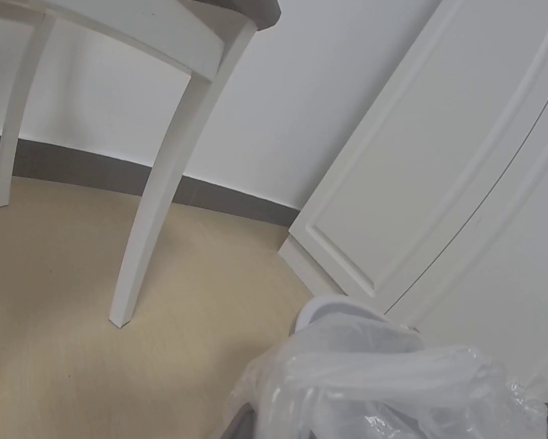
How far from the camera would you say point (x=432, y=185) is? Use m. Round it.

0.57 m

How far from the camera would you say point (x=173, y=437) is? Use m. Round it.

0.24 m

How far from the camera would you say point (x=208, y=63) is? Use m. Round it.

0.22 m

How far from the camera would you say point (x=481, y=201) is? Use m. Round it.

0.49 m

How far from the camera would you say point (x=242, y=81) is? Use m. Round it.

0.71 m

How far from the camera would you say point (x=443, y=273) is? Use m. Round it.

0.52 m

